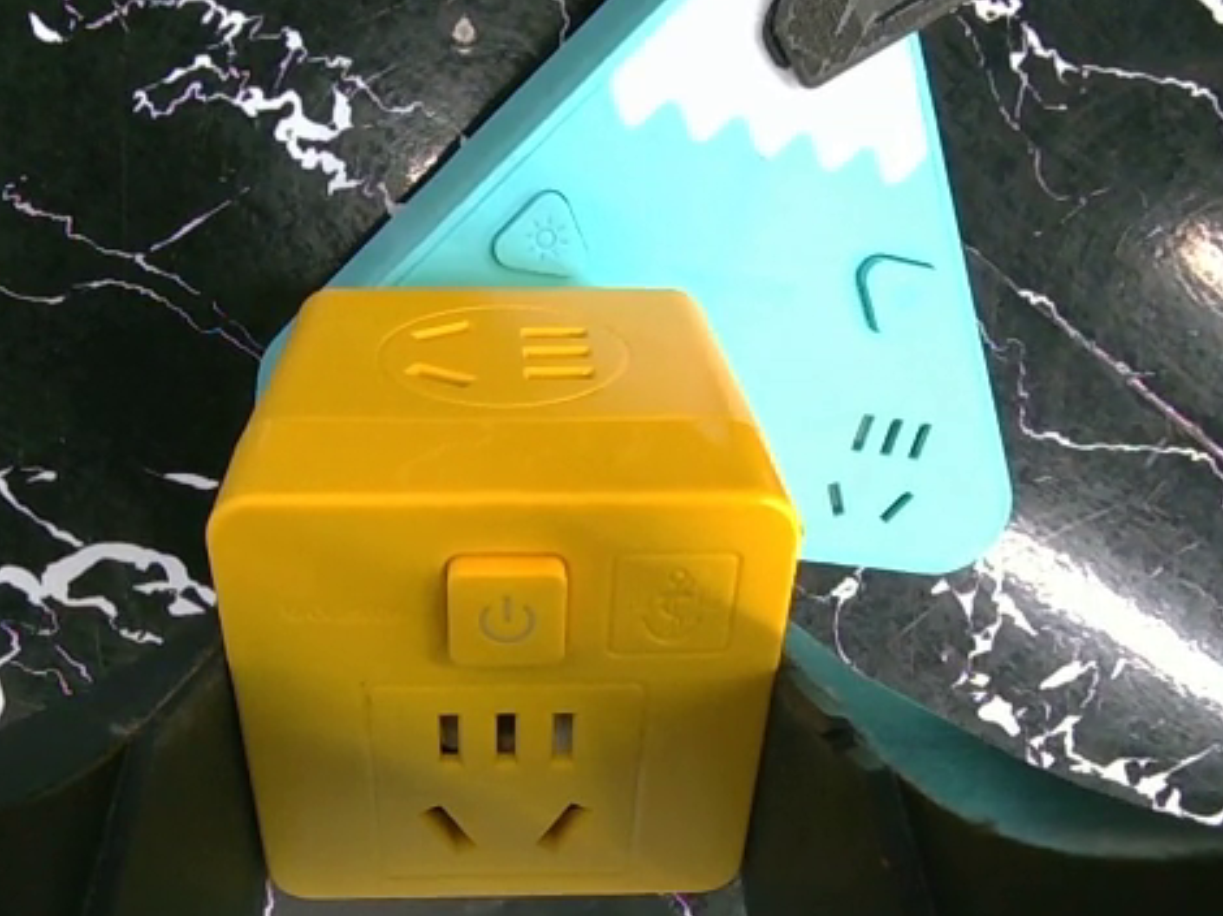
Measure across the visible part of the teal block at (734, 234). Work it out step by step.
Real size ≈ 12.7 cm
Endpoints: (553, 56), (1011, 507)
Size in pixels = √((1011 - 553)² + (507 - 56)²) = 643 px
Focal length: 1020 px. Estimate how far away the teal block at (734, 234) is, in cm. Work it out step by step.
Depth = focal length · real size / size in pixels = 1020 · 12.7 / 643 = 20.1 cm
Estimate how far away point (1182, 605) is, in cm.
26.4
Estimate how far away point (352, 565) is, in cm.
9.9
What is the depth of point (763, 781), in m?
0.119
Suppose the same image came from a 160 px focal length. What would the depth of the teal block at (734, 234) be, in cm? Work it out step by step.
Depth = focal length · real size / size in pixels = 160 · 12.7 / 643 = 3.2 cm
